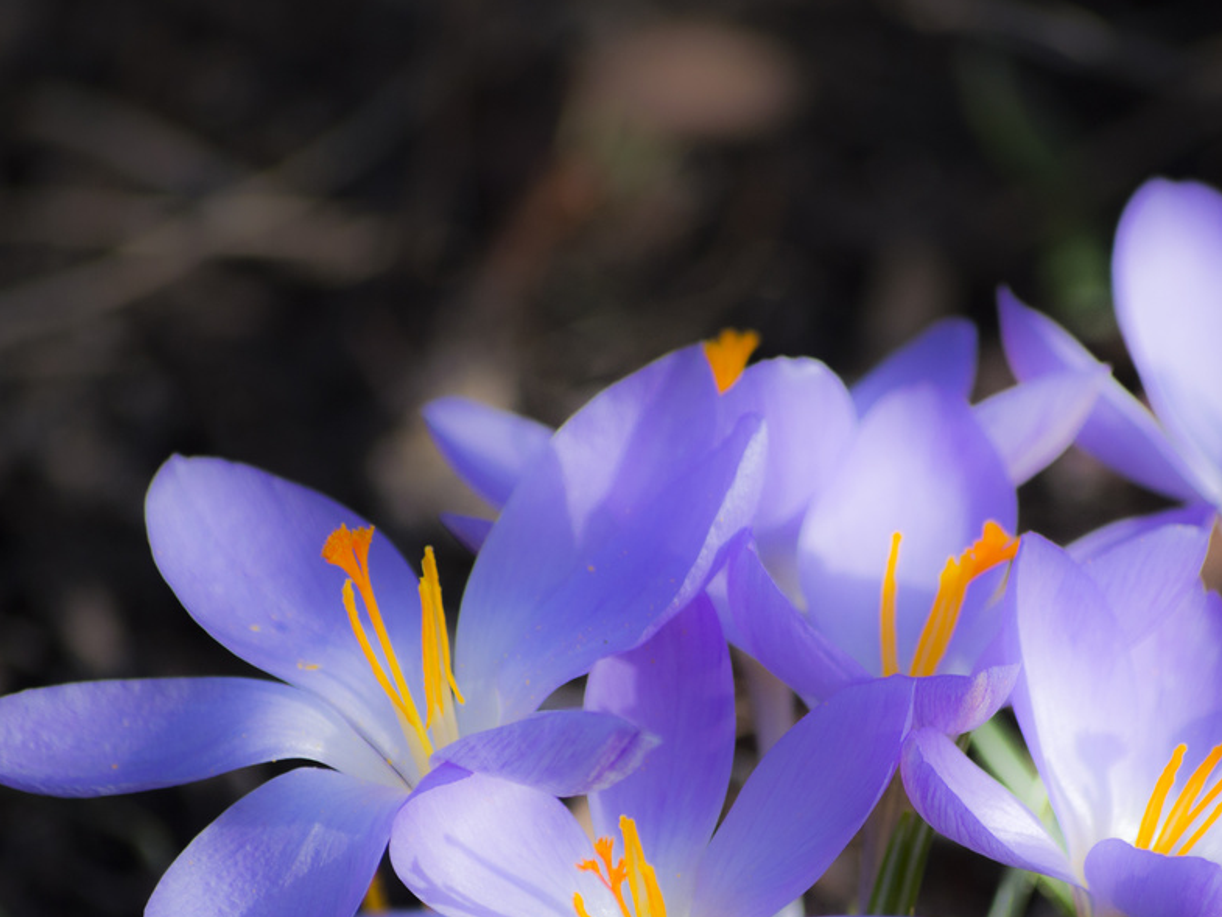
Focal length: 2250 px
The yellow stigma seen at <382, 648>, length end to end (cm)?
1.9
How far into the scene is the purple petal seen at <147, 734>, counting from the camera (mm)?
171
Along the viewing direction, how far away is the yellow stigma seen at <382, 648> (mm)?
182
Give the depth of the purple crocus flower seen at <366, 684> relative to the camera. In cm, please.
18.2
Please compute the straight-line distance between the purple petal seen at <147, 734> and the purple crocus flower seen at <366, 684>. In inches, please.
0.7
